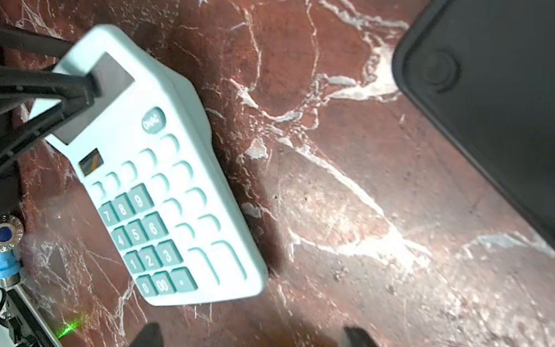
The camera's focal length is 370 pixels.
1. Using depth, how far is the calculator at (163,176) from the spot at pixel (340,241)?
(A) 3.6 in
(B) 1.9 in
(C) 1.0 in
A
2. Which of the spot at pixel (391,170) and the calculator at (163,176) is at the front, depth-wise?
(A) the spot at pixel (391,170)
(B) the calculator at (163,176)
A
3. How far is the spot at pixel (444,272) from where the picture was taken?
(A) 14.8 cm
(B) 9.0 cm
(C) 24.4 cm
A
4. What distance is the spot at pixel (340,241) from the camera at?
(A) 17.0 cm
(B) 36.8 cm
A
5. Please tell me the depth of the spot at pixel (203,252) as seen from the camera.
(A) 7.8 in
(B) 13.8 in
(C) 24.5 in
A
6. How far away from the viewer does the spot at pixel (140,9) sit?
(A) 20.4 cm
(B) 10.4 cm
A
